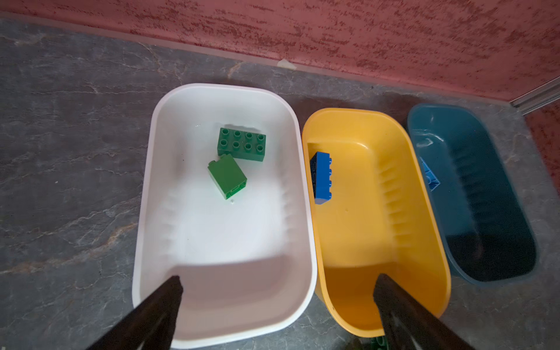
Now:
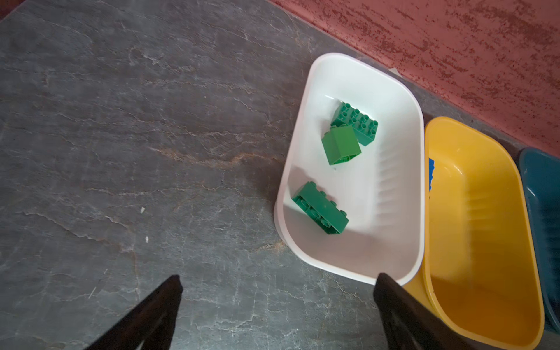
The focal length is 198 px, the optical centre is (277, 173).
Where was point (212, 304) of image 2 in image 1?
out of view
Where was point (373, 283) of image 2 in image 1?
[264, 332]
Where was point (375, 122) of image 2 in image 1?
[261, 136]
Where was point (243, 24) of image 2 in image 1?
[89, 75]
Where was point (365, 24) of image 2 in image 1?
[231, 27]
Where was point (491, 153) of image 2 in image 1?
[382, 125]
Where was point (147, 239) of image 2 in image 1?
out of view
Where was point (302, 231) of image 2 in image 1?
[207, 285]
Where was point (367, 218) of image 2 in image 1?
[277, 237]
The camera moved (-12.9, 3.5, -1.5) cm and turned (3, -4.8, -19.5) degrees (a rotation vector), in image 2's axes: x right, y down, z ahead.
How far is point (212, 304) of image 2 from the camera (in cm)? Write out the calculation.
Same point in image 1: out of view, so can't triangulate
Depth: about 20.3 cm
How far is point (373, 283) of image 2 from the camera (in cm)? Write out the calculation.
Same point in image 1: (264, 332)
Lens distortion: small, but non-square pixels can throw off triangulation
Depth: about 18.2 cm
